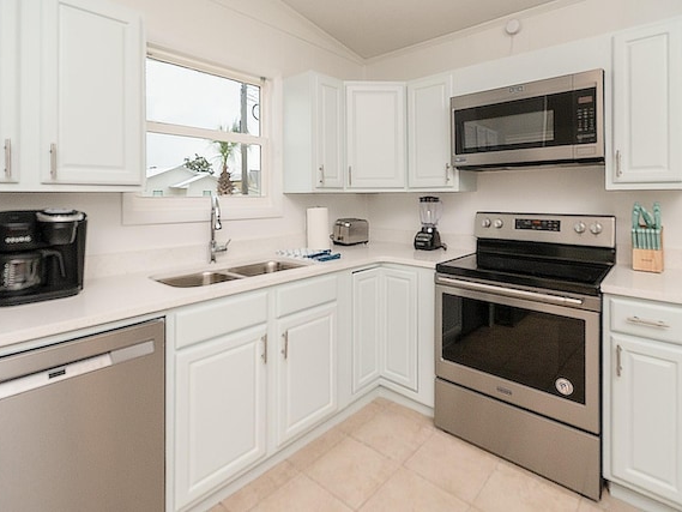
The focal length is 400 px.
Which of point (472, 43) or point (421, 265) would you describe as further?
point (472, 43)

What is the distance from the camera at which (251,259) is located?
96.7 inches

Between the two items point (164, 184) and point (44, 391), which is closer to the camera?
point (44, 391)

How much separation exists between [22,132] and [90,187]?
0.89ft

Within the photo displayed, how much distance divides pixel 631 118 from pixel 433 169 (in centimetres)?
107

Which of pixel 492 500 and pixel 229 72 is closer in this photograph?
pixel 492 500

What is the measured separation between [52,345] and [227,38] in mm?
1950

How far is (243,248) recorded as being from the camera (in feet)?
8.33

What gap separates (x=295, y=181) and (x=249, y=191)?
0.31 m

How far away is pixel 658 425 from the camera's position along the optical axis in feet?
5.21

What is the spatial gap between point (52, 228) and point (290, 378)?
1.19m

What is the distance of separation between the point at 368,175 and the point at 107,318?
6.23 ft

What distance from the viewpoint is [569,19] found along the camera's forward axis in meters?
2.34

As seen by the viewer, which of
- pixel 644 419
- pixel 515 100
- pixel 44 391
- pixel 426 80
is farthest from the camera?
pixel 426 80

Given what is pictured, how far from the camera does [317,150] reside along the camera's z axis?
2.60 m

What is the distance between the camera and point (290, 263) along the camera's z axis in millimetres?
2413

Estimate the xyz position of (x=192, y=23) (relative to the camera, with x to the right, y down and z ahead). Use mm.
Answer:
(-815, -1276, 2205)

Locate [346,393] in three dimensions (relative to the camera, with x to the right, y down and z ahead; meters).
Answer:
(0.04, 0.81, 2.35)

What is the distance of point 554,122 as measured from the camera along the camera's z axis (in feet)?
6.62

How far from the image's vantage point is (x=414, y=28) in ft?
9.21

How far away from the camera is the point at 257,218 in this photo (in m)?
2.62

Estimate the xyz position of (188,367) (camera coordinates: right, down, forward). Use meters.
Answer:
(-0.59, 0.44, 1.57)

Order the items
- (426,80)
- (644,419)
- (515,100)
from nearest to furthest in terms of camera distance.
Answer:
(644,419), (515,100), (426,80)
